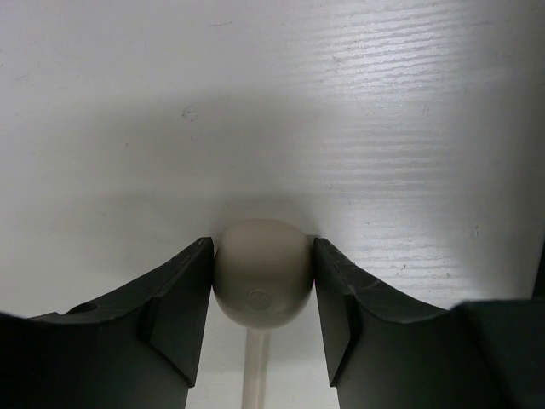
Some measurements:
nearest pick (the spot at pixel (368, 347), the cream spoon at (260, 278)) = the spot at pixel (368, 347)
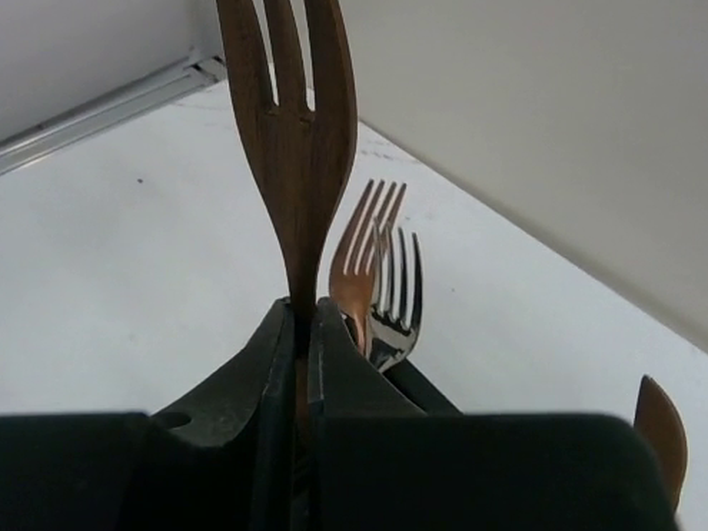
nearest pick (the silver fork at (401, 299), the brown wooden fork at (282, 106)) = the brown wooden fork
